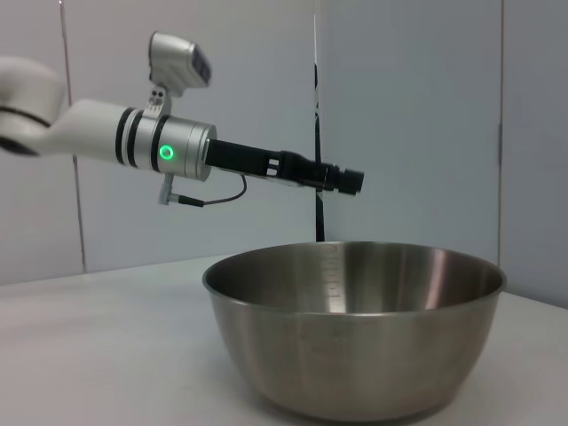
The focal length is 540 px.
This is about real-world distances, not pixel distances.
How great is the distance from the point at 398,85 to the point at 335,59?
0.608 feet

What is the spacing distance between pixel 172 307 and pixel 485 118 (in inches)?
17.43

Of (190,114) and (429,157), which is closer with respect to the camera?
(429,157)

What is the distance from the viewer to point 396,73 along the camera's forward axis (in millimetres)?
800

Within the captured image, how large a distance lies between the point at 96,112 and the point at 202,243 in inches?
17.56

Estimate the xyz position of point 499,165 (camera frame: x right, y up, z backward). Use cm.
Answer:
(25.0, 5.8, -64.8)

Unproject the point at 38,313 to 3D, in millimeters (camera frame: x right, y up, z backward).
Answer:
(-293, -116, -633)

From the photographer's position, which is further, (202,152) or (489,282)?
(202,152)

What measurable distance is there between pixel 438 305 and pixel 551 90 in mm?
288

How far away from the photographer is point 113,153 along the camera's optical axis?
1.656ft

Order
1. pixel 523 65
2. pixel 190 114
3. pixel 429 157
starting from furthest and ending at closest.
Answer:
pixel 190 114, pixel 429 157, pixel 523 65

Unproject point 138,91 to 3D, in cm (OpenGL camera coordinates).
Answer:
(-23.3, 18.8, -82.9)

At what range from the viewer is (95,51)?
2.595 feet

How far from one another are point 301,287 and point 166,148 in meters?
0.182

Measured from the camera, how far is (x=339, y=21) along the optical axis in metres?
0.922

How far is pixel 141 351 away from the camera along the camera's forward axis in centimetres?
51.1

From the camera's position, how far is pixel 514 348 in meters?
0.494

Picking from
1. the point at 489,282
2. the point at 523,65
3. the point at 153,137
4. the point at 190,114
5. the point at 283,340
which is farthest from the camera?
the point at 190,114

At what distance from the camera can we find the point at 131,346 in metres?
0.522

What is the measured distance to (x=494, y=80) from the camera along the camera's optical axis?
0.639m

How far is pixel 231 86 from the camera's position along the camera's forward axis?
900 millimetres

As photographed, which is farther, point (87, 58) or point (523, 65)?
point (87, 58)

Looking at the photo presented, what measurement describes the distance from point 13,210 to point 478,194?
0.639 meters
